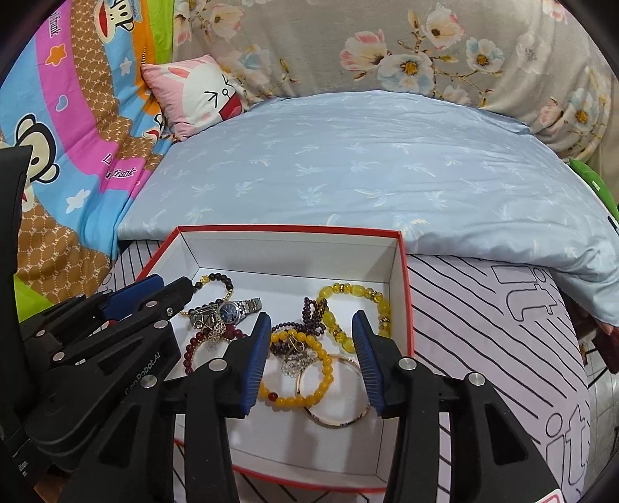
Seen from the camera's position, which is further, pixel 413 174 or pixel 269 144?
pixel 269 144

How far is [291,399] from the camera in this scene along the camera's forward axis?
0.155 metres

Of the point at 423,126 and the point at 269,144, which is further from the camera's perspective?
the point at 423,126

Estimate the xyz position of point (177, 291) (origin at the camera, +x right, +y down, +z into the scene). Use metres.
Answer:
(-0.087, 0.020, 0.138)

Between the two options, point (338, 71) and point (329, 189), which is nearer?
point (329, 189)

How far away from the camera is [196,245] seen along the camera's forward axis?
0.812ft

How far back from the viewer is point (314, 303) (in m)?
0.203

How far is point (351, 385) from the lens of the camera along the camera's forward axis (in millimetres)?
166

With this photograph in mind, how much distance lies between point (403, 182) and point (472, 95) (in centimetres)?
81.8

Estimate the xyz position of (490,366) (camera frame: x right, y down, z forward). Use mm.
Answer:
(157, 93, 150)

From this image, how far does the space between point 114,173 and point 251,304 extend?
0.500m

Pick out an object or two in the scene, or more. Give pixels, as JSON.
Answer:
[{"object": "yellow bead bracelet", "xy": [300, 401]}, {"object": "metal bangle", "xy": [337, 420]}]

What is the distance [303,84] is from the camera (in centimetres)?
77.3

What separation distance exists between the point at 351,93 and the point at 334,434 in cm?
99.4

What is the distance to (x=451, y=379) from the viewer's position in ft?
0.228

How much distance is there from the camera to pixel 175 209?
317 millimetres

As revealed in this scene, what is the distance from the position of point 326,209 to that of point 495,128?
0.817 m

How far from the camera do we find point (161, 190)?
1.246ft
